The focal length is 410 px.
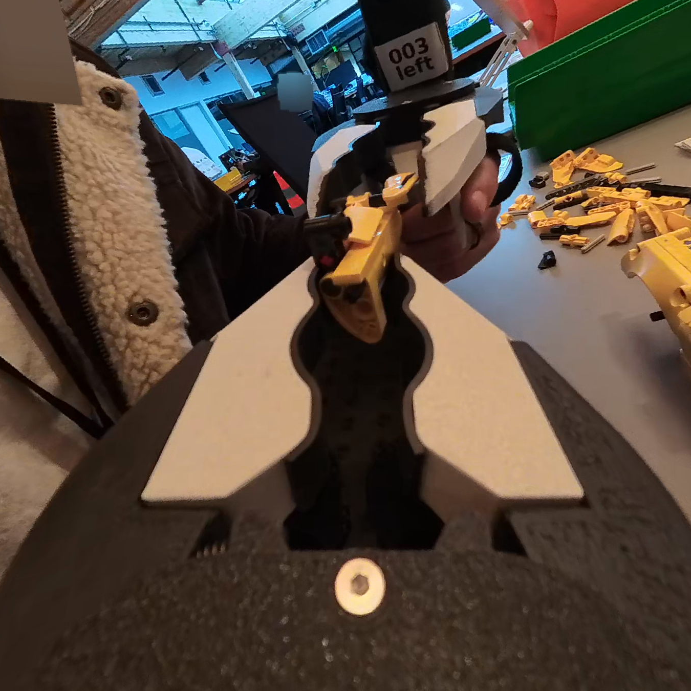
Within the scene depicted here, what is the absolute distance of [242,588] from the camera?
5.4 centimetres

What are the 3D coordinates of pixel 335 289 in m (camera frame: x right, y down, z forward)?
(-0.002, -0.017, 0.118)

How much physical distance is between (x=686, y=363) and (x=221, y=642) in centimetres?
22.2

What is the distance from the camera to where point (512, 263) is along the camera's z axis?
35.4 centimetres

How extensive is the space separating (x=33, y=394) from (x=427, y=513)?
0.756 feet

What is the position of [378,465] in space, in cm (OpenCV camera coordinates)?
(1.9, 6.3, 23.2)

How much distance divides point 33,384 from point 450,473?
26.3 centimetres

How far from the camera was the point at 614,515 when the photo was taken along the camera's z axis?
62mm

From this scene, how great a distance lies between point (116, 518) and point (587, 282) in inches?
12.23

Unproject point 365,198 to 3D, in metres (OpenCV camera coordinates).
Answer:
(0.008, -0.052, 0.139)

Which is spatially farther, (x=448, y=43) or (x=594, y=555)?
(x=448, y=43)

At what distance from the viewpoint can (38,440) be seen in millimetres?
250

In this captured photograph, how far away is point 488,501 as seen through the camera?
6.5cm

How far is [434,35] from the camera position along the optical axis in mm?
217

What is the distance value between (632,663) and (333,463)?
0.204 metres

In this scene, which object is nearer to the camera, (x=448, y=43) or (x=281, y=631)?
(x=281, y=631)

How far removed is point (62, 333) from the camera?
0.259 metres

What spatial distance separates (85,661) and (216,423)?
35 millimetres

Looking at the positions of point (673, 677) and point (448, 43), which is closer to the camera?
point (673, 677)

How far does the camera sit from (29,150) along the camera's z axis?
24.1 cm

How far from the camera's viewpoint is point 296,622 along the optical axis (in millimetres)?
51
